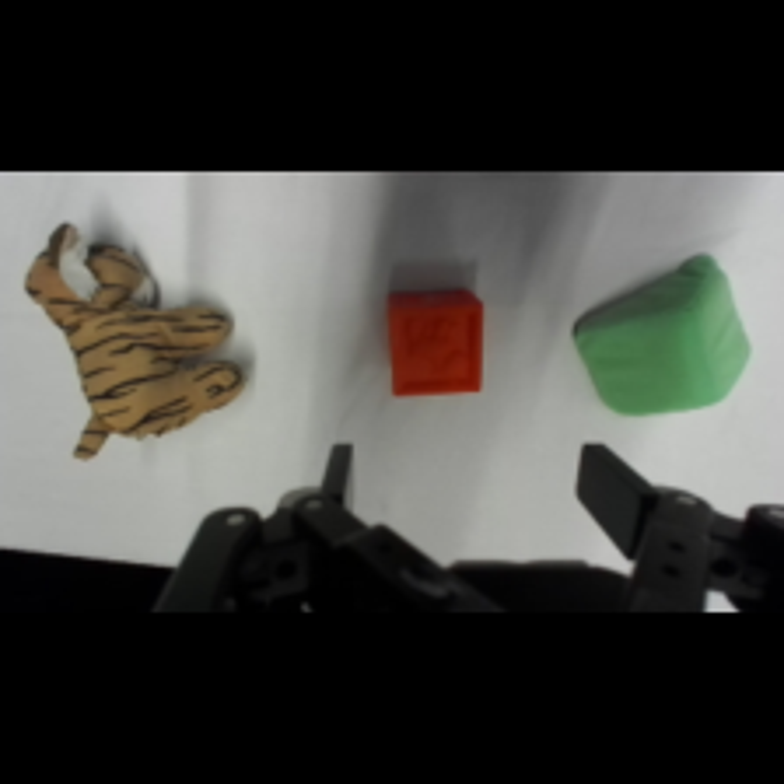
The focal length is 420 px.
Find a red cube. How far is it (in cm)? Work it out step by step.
Position in the image: (435, 341)
Endpoints: (390, 343), (481, 343)
Span in the image = 481 - 390 = 91 px
Actual span ≈ 5.6 cm
Distance = focal length · actual span / span in the image = 420 · 5.6 / 91 = 25.8 cm
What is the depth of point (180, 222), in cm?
28.4
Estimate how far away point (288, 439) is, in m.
0.344
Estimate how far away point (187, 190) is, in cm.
27.7
